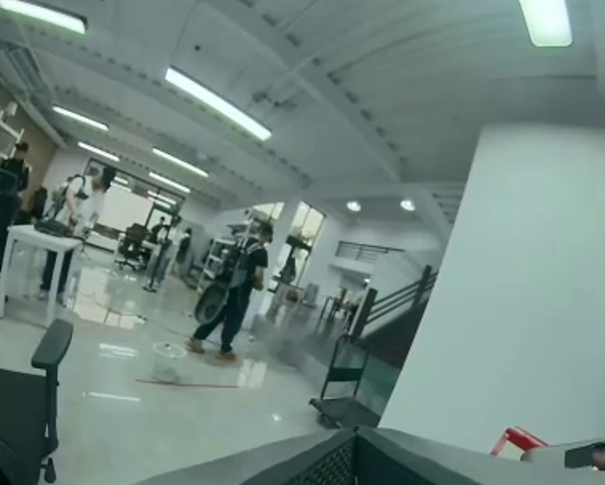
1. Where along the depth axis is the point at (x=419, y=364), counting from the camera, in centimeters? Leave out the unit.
97.1
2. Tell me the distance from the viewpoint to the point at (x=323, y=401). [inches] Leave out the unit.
75.4
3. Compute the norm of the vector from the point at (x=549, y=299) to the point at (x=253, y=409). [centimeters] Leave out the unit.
217.9
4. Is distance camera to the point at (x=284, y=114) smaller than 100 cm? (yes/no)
No
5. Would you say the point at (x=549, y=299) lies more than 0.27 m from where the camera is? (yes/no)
Yes
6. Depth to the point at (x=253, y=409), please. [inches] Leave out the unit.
69.0
